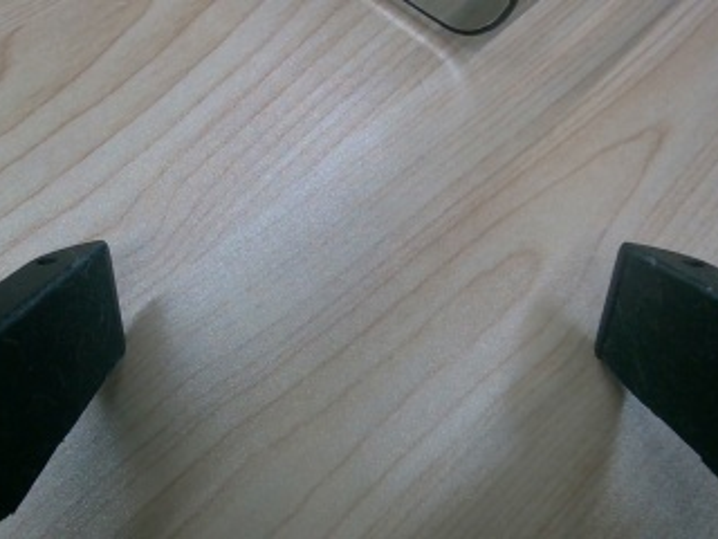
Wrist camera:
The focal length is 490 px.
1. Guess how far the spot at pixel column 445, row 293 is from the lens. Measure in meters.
I'd say 0.104 meters.
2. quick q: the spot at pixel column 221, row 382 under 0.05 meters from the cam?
No.
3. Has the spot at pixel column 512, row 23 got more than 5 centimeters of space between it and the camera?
Yes.
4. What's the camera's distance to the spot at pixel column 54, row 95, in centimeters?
Depth: 11.4 centimeters.
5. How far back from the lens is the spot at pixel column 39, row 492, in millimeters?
Looks like 83 millimeters.
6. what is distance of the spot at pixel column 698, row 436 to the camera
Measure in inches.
Roughly 2.8 inches from the viewpoint.
